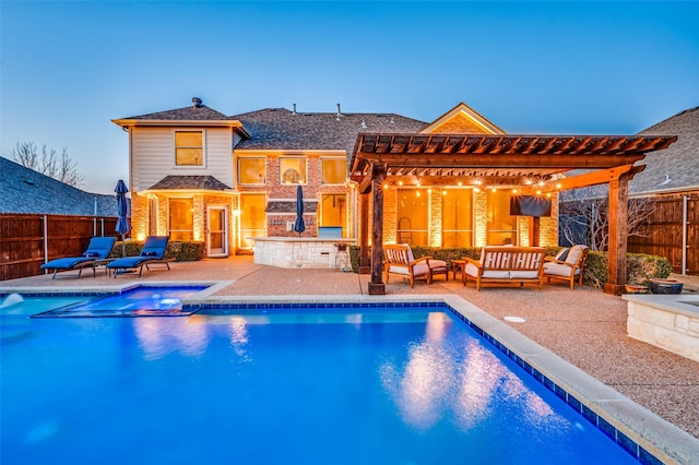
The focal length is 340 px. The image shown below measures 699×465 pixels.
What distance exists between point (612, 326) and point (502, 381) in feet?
8.86

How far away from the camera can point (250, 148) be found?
16.7 metres

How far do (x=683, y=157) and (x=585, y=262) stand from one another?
8.80m

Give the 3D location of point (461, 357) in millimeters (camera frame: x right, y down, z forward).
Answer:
(1638, 1830, 4957)

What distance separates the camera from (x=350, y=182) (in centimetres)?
1401

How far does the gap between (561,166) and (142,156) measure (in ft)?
56.1

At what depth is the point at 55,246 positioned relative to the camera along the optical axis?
11734 mm

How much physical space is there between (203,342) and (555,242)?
42.8ft

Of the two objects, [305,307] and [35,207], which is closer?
[305,307]

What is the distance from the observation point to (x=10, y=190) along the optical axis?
18.4m

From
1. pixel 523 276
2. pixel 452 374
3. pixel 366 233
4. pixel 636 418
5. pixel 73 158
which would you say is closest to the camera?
pixel 636 418

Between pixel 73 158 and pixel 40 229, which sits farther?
pixel 73 158

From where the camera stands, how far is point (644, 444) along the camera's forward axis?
2602 millimetres

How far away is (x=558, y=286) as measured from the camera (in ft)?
29.8

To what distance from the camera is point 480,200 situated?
1374 centimetres

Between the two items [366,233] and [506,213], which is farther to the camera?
[506,213]

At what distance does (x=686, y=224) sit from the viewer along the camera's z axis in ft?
35.6

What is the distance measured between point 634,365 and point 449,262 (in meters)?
7.01

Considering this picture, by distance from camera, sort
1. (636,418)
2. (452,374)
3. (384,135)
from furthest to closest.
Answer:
(384,135) → (452,374) → (636,418)

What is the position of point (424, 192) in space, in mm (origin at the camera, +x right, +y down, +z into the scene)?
(3035, -1617, 13742)

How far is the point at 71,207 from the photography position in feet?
72.8

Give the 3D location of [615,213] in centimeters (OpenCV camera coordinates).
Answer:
(623, -45, 793)

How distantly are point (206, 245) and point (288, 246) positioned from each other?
529 centimetres
